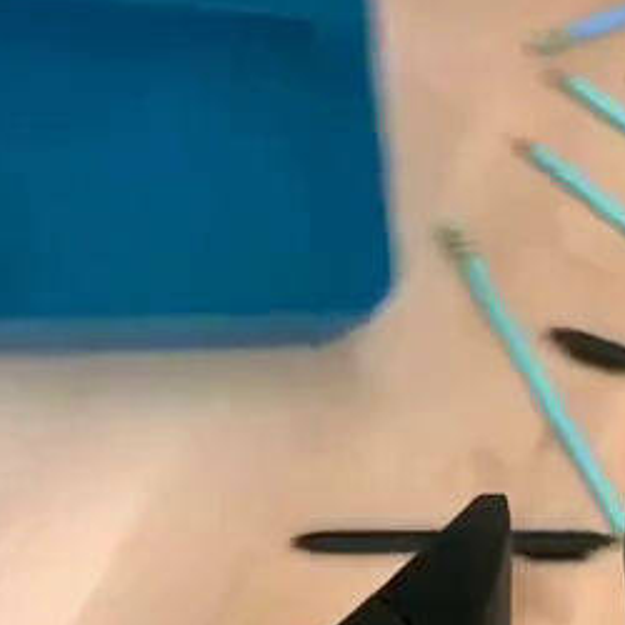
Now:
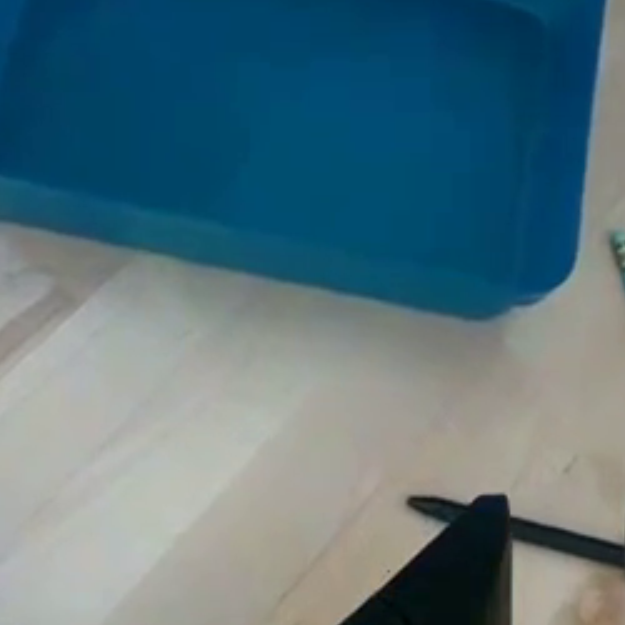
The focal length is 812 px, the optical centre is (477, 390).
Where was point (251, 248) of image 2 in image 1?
[59, 334]
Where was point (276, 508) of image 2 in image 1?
[158, 584]
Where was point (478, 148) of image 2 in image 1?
[285, 170]
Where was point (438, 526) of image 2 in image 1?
[328, 558]
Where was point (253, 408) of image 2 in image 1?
[110, 489]
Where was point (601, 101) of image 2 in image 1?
[400, 95]
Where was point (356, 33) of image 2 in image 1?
[130, 79]
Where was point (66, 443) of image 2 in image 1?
out of view
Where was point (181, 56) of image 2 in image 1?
out of view
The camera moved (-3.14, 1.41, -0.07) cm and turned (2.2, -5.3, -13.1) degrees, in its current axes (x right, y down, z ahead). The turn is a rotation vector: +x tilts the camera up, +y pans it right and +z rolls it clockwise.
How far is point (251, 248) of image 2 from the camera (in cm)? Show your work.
Same point in image 1: (59, 334)
Lens distortion: small
Corrected for the turn = (59, 334) rotated by (-2.2, 5.3, 13.1) degrees = (169, 286)
Parallax in x = 169 − 251 = -82 px
Pixels from centre = 169 − 477 = -308 px
Depth = (focal length × move right − pixels from centre × move ahead) / parallax = (812 × (-3.14) − (-308) × (-0.07)) / (-82) = (-2549.68 − 21.56) / (-82) = -2571.24 / (-82) = 31.4 cm
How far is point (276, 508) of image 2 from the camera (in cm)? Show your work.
Same point in image 1: (158, 584)
Lens distortion: small
Corrected for the turn = (158, 584) rotated by (-2.2, 5.3, 13.1) degrees = (201, 543)
Parallax in x = 201 − 276 = -75 px
Pixels from centre = 201 − 477 = -276 px
Depth = (focal length × move right − pixels from centre × move ahead) / parallax = (812 × (-3.14) − (-276) × (-0.07)) / (-75) = (-2549.68 − 19.32) / (-75) = -2569 / (-75) = 34.3 cm
